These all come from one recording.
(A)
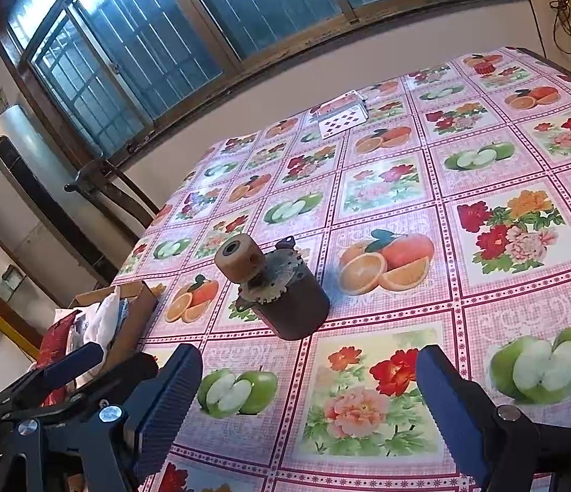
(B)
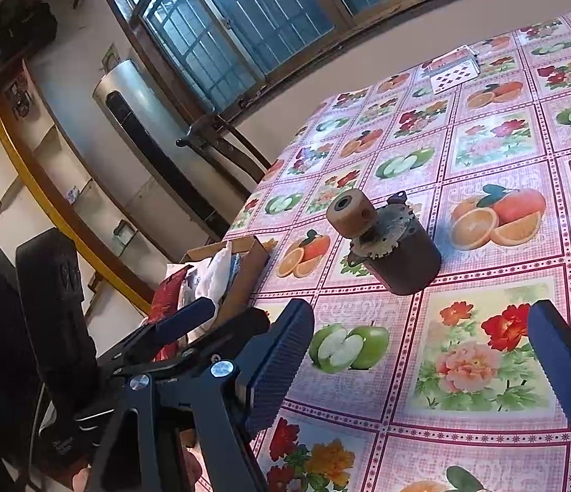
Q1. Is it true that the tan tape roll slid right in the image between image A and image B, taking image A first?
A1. yes

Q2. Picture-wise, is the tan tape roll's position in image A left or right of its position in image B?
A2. left

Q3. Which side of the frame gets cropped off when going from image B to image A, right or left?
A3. left

